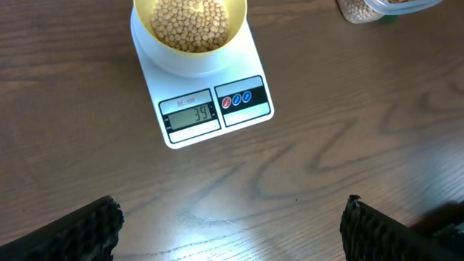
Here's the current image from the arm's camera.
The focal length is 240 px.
Question: How far past the fingertips, in the pointing direction, is the pale yellow bowl at (235,20) (cm)?
Answer: Around 23.8 cm.

Question: lateral delta fingertips to the scale at (212,104)
(in cm)
Answer: Left by 2.8 cm.

Question: For alignment with the display at (183,119), is a rightward move of the end effector required?
Answer: Nope.

Question: How far do the fingertips need to slide left or right to match up with the pale yellow bowl at (235,20) (cm)?
Answer: Right by 0.3 cm.

Question: Would the display at (183,119) remain out ahead of the end effector after it moves 28 cm forward?
Answer: Nope.

Question: Estimate how much forward motion is left before the fingertips draw level with the scale at (212,104). (in cm)
Answer: Around 22.1 cm.

